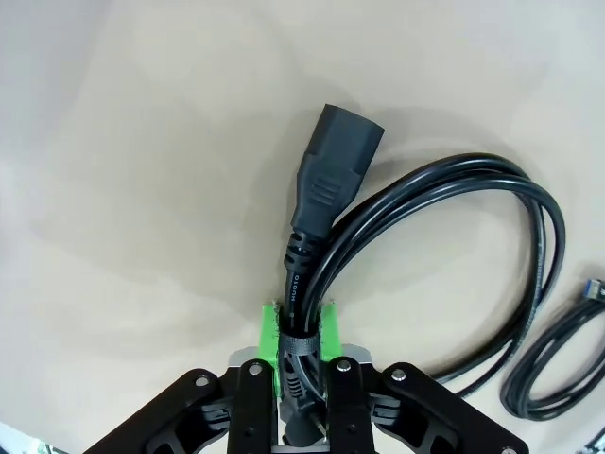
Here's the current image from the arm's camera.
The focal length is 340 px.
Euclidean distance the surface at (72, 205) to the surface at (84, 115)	3.9 cm
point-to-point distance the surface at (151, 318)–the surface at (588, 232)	25.7 cm
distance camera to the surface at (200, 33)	10.3 cm
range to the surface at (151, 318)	15.1 cm
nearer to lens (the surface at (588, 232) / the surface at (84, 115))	the surface at (84, 115)
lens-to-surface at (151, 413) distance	8.0 cm
